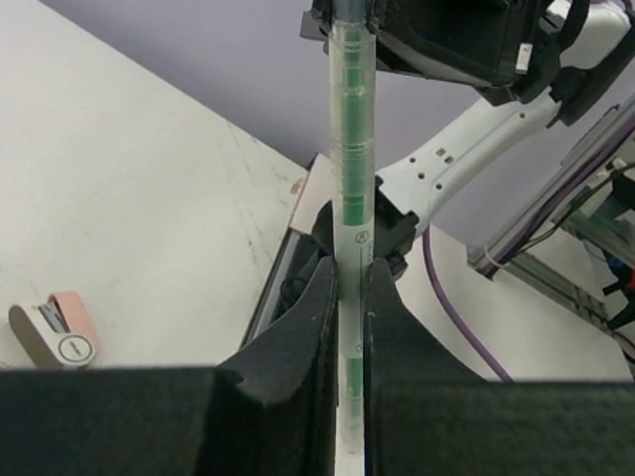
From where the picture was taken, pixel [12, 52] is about 61 centimeters away.
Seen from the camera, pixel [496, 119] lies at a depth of 49 centimeters.
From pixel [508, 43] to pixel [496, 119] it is 34 centimeters.
